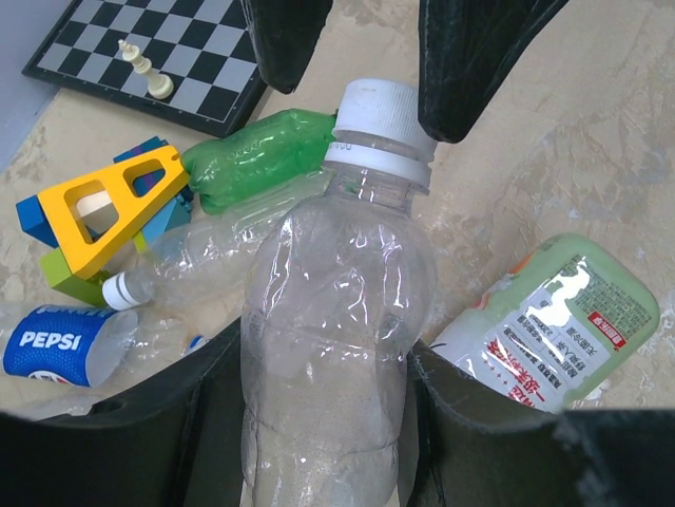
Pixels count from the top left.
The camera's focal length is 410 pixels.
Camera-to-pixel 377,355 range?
Around 9.4cm.
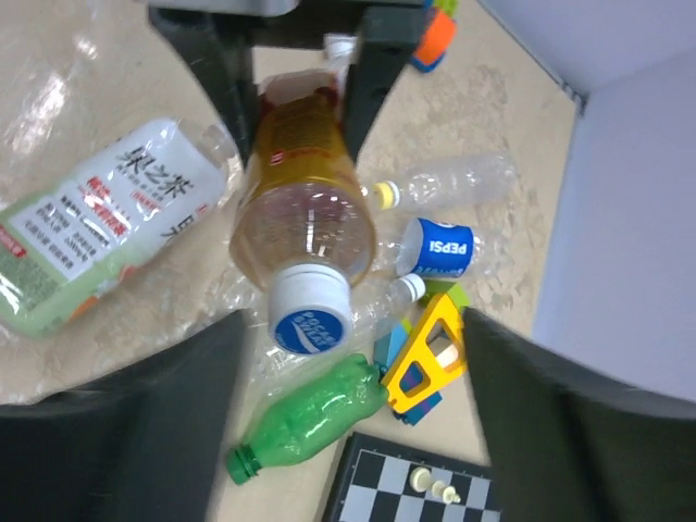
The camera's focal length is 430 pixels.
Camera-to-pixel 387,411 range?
Around 49.2cm.
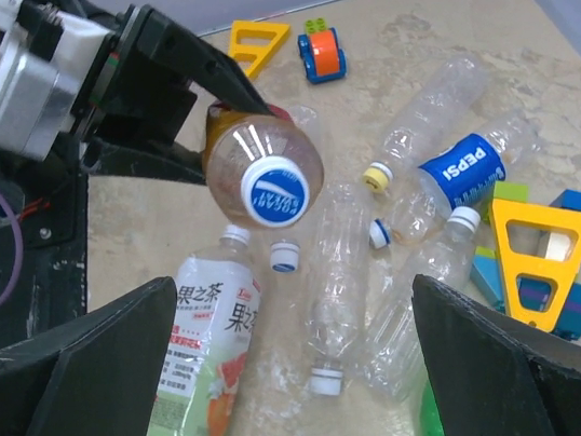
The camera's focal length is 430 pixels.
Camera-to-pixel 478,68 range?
Around 52.2cm.
